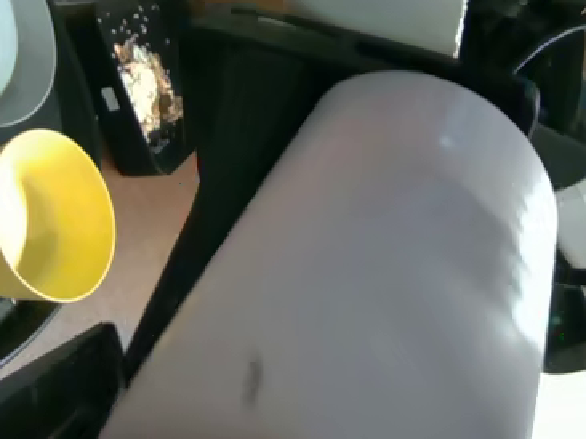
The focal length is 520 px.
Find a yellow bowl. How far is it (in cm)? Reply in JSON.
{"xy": [29, 221], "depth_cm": 38.4}
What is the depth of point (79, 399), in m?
0.080
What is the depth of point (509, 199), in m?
0.101
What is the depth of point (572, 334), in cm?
39.5
